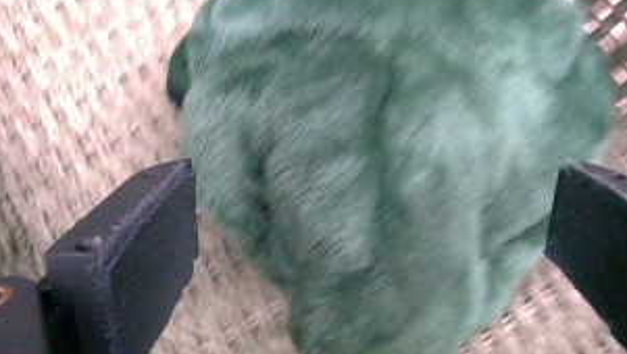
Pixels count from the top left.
For this image, determine the depth of the surface at (448,100).
(A) 34.0 cm (B) 53.7 cm (C) 21.5 cm (D) 13.6 cm

D

I need the actual distance from the surface at (105,98) to the surface at (448,100), not the on-screen one.
(A) 34.7 cm (B) 15.9 cm

B

Is it the surface at (78,138) or the surface at (101,334) that's closer to the camera?
(A) the surface at (101,334) (B) the surface at (78,138)

A

what is the distance from camera to the surface at (105,98) minus the distance to the surface at (230,130)
(A) 5.6 cm (B) 11.5 cm (C) 2.7 cm (D) 1.3 cm

A

From the camera's point of view, which is nearer: the surface at (26,173) or the surface at (288,132)?
(A) the surface at (288,132) (B) the surface at (26,173)

A

